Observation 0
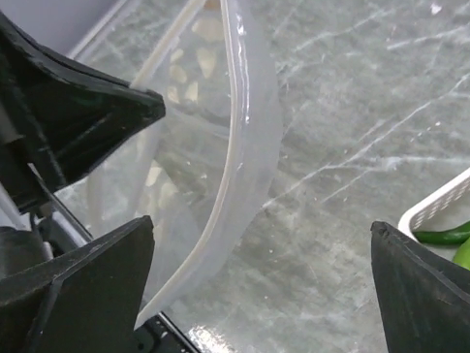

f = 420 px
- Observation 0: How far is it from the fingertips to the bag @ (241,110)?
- 91 mm.
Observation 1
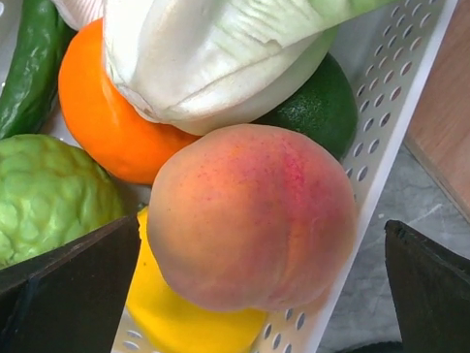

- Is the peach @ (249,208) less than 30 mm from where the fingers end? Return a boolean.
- True
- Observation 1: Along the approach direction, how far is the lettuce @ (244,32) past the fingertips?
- 42 mm.
